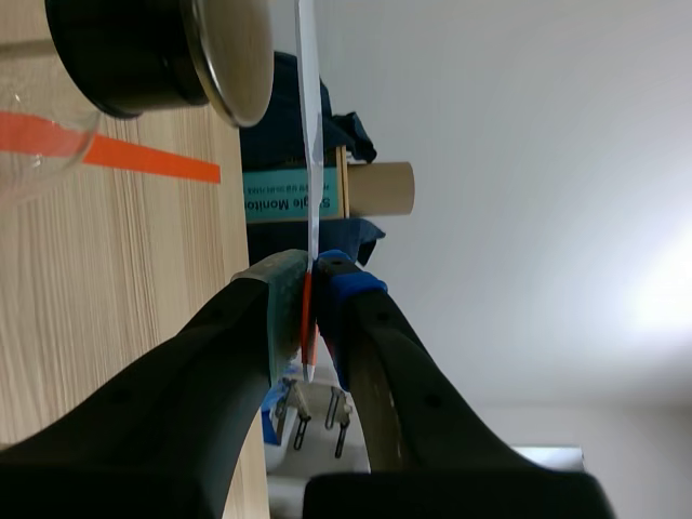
In this image, the depth of the surface at (450, 45) is roughly 88.7 cm.
From the camera's viewpoint, the closer of the surface at (252, 117) and the surface at (162, 394) is the surface at (162, 394).
The scene depth at the surface at (125, 361) is 28.3 cm.
